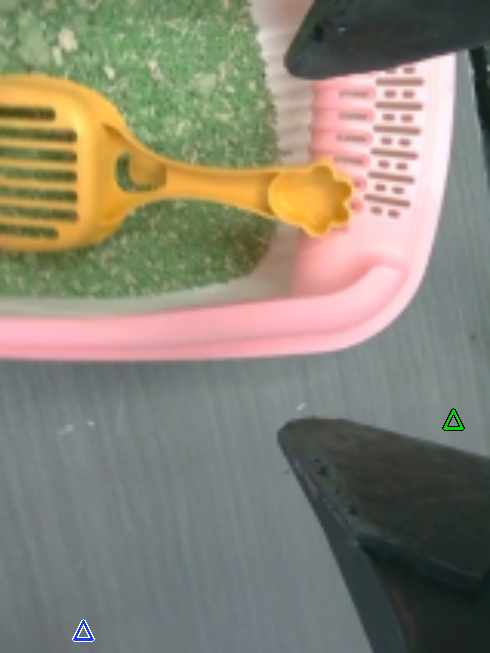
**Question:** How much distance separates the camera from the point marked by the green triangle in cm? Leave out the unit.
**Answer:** 45.8

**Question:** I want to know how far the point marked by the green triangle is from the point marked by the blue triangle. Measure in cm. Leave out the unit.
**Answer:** 31.3

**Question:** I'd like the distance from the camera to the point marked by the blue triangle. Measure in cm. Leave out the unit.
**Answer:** 44.8

